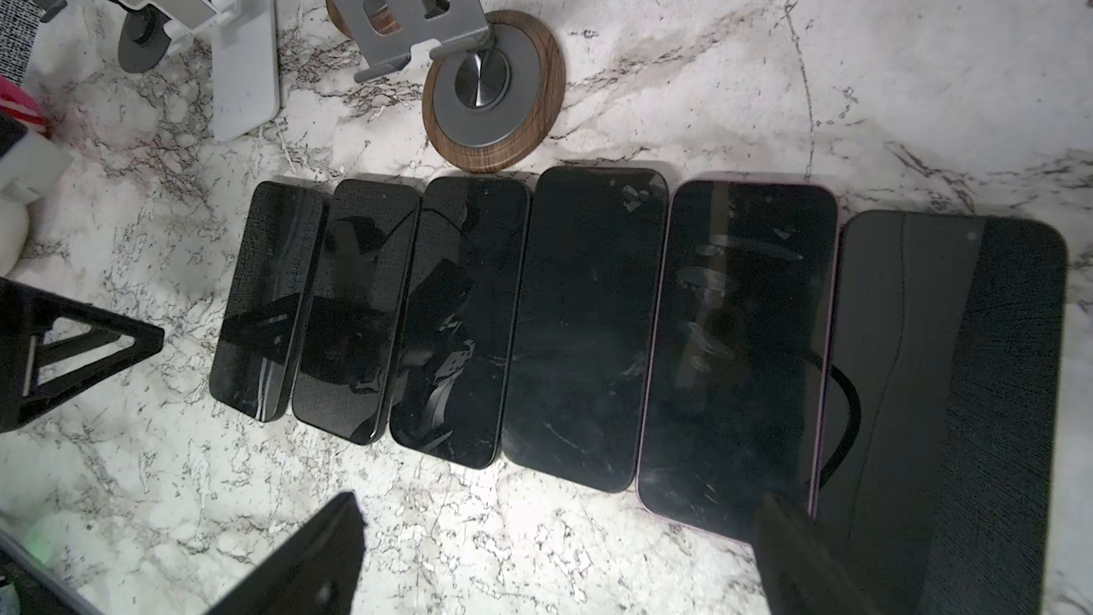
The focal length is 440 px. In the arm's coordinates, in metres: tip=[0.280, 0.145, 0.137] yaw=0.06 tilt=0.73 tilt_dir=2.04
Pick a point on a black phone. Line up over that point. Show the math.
Black phone: pixel (455, 336)
Spot straight below the gripper: (636, 434)
Gap right in the picture ≈ -0.099 m
Gap up in the picture ≈ 0.045 m
Picture right, in the arm's axes = (cos(yaw), sin(yaw)) = (cos(0.06), sin(0.06)) = (0.998, 0.060)
Picture up, in the arm's axes = (-sin(yaw), cos(yaw)) = (-0.060, 0.998)
Move = gap right × picture right + gap up × picture up = -0.099 × (0.998, 0.060) + 0.045 × (-0.060, 0.998) = (-0.102, 0.039) m
Goal = tip + move = (0.280, 0.145) + (-0.102, 0.039) = (0.178, 0.184) m
Length of the move = √((-0.102)² + 0.039²) = 0.109 m
Lined up before the move (within 0.02 m)? 0.109 ≥ 0.02, so no
